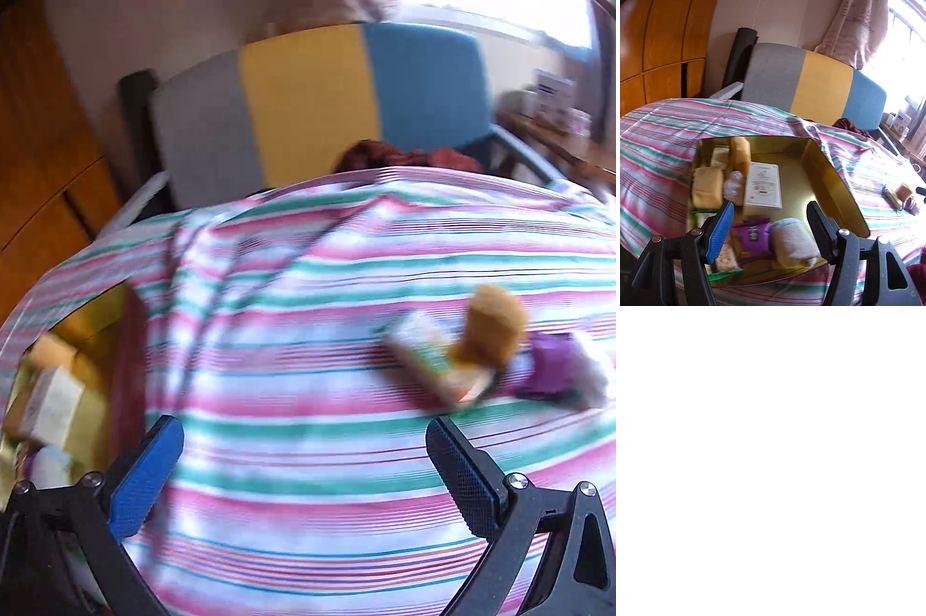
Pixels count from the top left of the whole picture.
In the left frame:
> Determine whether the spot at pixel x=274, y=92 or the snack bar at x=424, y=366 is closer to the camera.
Of the spot at pixel x=274, y=92 and the snack bar at x=424, y=366, the camera is closer to the snack bar at x=424, y=366.
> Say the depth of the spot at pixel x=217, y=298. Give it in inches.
The z-distance from the camera to the spot at pixel x=217, y=298 is 13.1 in.
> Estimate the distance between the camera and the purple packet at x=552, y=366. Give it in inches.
From where the picture was taken, the purple packet at x=552, y=366 is about 6.5 in away.
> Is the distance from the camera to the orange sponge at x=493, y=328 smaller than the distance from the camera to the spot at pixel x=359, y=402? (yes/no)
Yes
